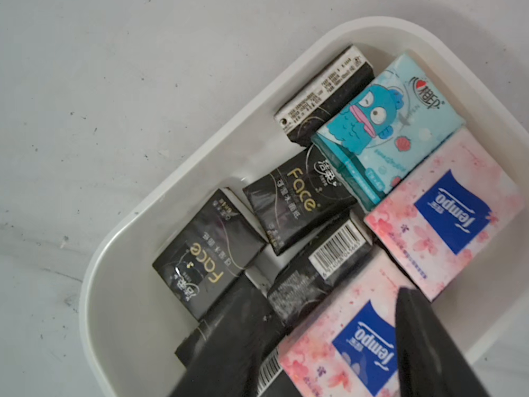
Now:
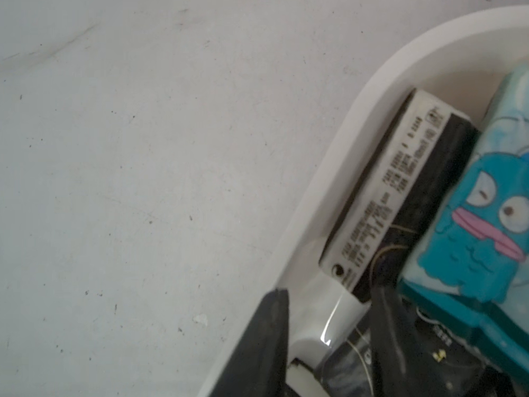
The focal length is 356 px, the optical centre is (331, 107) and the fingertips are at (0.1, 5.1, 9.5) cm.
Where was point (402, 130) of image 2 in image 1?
[339, 62]
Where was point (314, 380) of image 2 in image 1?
[241, 192]
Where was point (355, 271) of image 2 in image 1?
[292, 124]
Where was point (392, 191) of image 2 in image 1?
[324, 90]
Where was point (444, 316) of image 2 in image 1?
[331, 154]
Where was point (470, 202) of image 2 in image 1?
[360, 104]
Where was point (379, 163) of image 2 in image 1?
[322, 75]
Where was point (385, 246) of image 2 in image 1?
[311, 116]
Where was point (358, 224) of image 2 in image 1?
[302, 101]
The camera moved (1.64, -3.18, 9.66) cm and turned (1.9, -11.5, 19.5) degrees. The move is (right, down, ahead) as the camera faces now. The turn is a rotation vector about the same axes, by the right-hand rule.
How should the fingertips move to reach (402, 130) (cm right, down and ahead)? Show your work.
Match in image 1: (339, 62)
Lens distortion: small, but non-square pixels can throw off triangulation
Estimated depth ~ 11.1 cm
Right of the camera = (x - centre x) * depth / focal length = (402 - 331) * 11.1 / 356 = 2.2 cm
Down from the camera = (y - centre y) * depth / focal length = (130 - 107) * 11.1 / 356 = 0.7 cm
Offset = (right, down, depth) - fingertips = (2.2, 0.7, 11.1) - (0.1, 5.1, 9.5) = (2.1, -4.4, 1.6) cm
Between the fingers? no
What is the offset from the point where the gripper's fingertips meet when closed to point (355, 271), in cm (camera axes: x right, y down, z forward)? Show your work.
Match in image 1: (292, 124)
Lens distortion: small
With the camera's turn undone = (292, 124) rotated by (-1.9, 11.5, -19.5) degrees = (372, 136)
Disparity in y = 136 - 271 = -135 px
Pixels from centre = 136 - 107 = 29 px
Depth = (focal length * move down - pixels from centre * move ahead) / disparity = (356 * (-3.18) - 29 * 9.66) / (-135) = (-1132.08 - 280.14) / (-135) = -1412.22 / (-135) = 10.5 cm
Right of the camera ~ 0.7 cm
Down from the camera ~ 4.5 cm
Offset = (right, down, depth) - fingertips = (0.7, 4.5, 10.5) - (0.1, 5.1, 9.5) = (0.6, -0.6, 1.0) cm
Between the fingers? maybe
